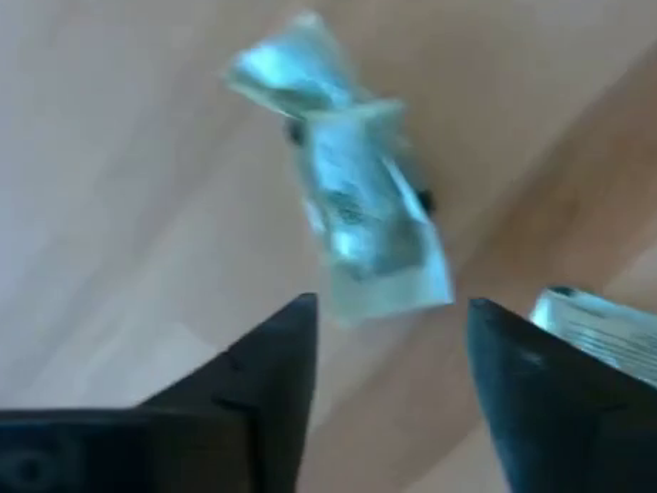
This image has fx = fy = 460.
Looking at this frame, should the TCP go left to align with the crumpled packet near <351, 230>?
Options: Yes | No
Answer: Yes
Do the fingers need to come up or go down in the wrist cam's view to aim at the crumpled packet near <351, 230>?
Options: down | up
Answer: up
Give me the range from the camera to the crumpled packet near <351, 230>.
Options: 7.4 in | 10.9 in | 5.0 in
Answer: 5.0 in
